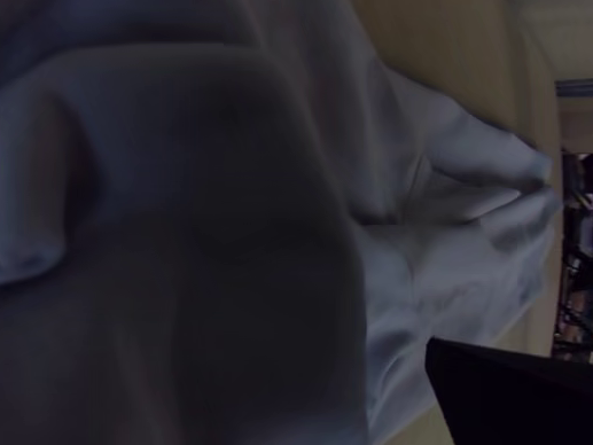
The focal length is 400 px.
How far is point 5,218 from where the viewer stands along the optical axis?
60mm

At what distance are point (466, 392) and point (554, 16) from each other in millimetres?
608

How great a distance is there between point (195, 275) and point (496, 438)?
6.0cm

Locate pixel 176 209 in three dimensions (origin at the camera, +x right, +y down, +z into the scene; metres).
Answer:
(-0.022, -0.003, 0.070)

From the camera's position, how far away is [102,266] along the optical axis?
0.201 ft

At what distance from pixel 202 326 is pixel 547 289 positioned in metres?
0.659

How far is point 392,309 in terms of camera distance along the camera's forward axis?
117 mm

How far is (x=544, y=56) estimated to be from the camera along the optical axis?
57.0cm

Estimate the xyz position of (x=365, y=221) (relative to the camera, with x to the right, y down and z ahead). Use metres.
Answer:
(0.022, 0.000, 0.128)

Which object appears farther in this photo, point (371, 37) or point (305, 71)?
point (371, 37)

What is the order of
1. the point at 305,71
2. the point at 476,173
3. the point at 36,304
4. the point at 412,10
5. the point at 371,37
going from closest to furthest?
the point at 36,304, the point at 305,71, the point at 371,37, the point at 412,10, the point at 476,173

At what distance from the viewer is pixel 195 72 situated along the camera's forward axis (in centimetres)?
6.8

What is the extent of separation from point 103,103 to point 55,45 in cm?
1.9

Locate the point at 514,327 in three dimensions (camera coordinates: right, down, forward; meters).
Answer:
(0.249, 0.118, 0.394)

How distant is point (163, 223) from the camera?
0.226 feet

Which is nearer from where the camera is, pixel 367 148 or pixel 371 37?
pixel 367 148

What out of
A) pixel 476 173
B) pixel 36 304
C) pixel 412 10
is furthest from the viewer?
pixel 476 173

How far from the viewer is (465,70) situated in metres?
0.262

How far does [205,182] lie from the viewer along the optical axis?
0.073 metres

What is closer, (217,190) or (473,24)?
(217,190)

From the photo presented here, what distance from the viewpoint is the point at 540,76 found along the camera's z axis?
522mm

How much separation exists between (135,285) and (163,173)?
0.067ft

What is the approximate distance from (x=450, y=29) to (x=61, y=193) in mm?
272
